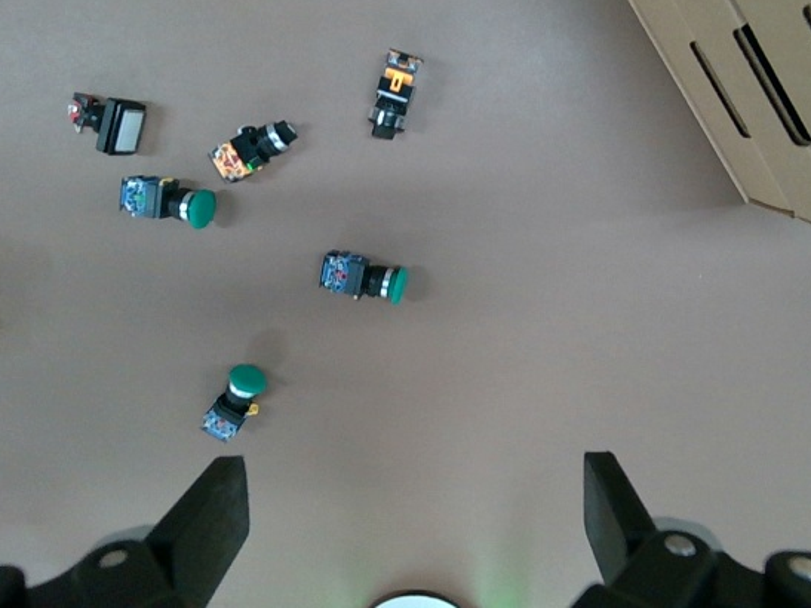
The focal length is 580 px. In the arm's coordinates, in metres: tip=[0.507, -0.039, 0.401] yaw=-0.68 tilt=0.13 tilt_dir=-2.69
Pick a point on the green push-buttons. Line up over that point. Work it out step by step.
Green push-buttons: pixel (366, 281)
Going straight down, the gripper lands at: (461, 221)
Gap right in the image ≈ -0.090 m
Gap up in the image ≈ -0.053 m
Image right, in the arm's axes = (cos(yaw), sin(yaw)) = (cos(-0.68), sin(-0.68)) = (0.778, -0.629)
Image up, in the arm's axes = (-sin(yaw), cos(yaw)) = (0.629, 0.778)
Move = gap right × image right + gap up × image up = -0.090 × (0.778, -0.629) + (-0.053) × (0.629, 0.778) = (-0.103, 0.015) m
New position = tip + move = (0.507, -0.039) + (-0.103, 0.015) = (0.404, -0.024) m
Length of the move = √((-0.103)² + 0.015²) = 0.104 m
Lined up before moving (within 0.02 m)? 0.104 ≥ 0.02, so no
